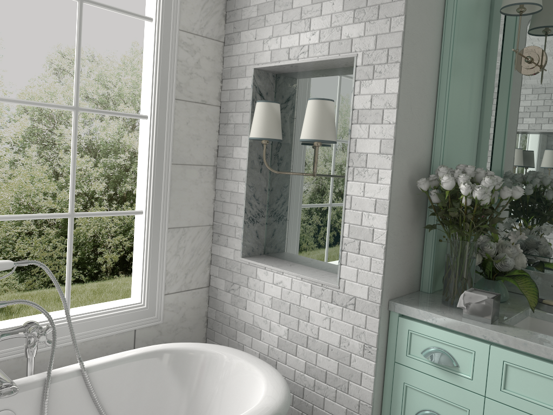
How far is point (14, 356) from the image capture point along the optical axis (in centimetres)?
218

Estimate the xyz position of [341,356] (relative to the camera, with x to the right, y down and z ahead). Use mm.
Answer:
(308, 807, 2287)

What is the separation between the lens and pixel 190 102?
2.76m

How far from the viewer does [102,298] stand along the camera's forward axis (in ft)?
26.1

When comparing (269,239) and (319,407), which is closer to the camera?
(319,407)

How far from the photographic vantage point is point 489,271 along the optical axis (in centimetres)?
229

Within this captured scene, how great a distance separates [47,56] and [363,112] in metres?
6.28

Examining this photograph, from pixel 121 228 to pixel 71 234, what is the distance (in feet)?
19.6

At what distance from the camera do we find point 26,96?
22.4ft

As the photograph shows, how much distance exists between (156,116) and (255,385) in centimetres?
146

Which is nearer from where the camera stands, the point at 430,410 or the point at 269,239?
the point at 430,410

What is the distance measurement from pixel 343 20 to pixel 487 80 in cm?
90

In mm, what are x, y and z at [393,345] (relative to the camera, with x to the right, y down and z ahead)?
(533, 719, 2183)

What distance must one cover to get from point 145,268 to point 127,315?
0.26m

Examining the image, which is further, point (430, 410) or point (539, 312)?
point (539, 312)

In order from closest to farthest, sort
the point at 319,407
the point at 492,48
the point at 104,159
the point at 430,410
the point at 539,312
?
1. the point at 430,410
2. the point at 539,312
3. the point at 319,407
4. the point at 492,48
5. the point at 104,159

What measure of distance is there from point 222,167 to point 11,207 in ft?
17.2

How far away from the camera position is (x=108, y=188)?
786 centimetres

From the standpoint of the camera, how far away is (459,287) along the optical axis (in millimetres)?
2125

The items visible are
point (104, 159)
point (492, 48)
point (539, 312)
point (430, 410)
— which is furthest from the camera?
point (104, 159)

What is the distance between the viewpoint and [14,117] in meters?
6.75

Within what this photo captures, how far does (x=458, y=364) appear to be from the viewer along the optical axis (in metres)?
1.98

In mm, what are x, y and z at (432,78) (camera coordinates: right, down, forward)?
(751, -525, 2299)
